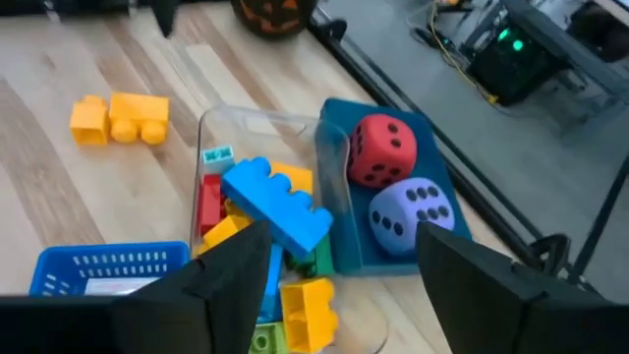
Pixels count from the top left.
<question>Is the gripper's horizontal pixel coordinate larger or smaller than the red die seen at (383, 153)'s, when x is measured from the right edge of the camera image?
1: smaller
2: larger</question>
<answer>2</answer>
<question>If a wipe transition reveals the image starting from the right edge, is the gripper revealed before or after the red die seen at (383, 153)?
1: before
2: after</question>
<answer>2</answer>
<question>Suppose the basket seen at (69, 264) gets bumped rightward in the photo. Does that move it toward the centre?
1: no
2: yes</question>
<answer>2</answer>
